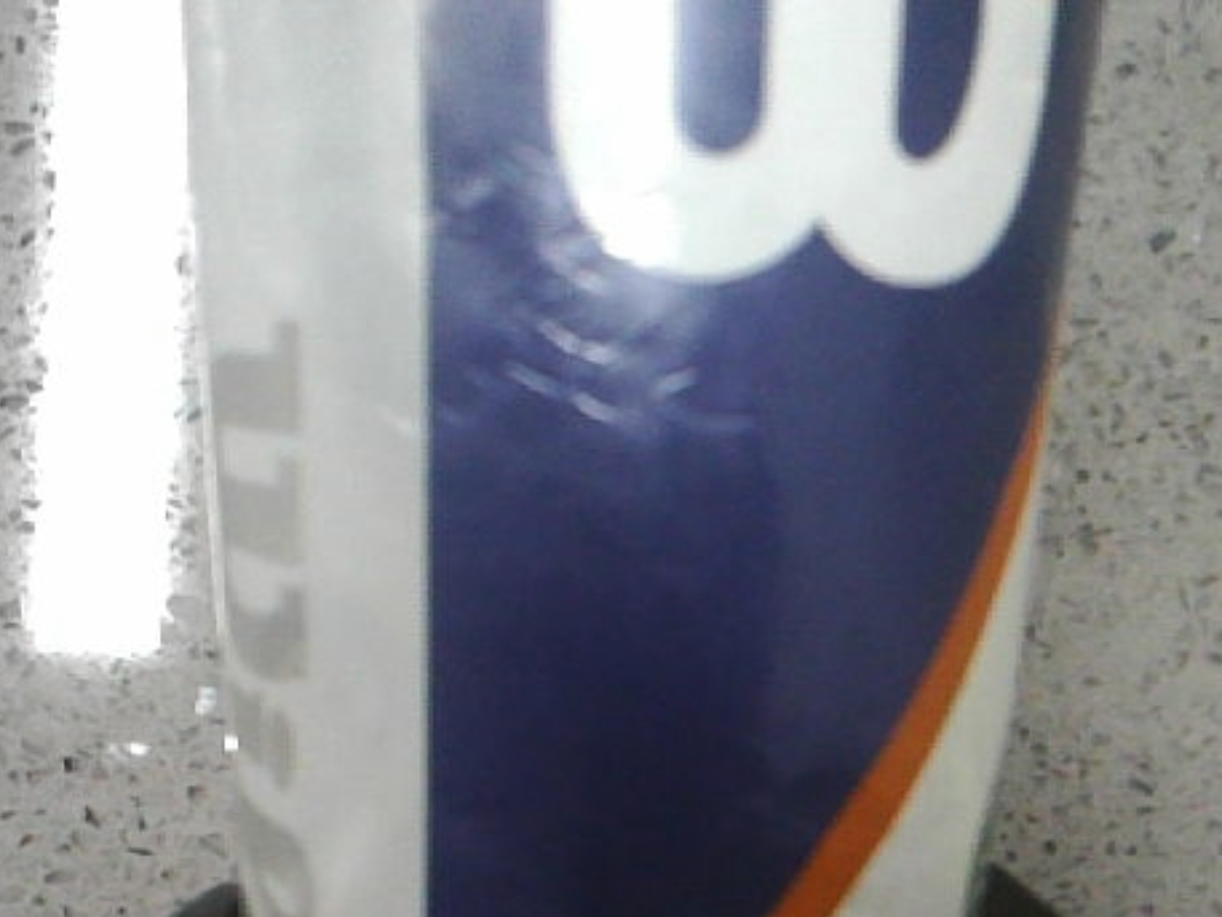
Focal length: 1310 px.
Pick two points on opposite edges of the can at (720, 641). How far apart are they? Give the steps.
Actual span ≈ 5.2 cm
Edges: (223, 641), (1020, 641)
Apparent span = 1020 - 223 = 797 px
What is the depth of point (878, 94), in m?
0.068
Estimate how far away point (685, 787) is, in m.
0.078
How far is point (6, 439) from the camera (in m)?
0.157
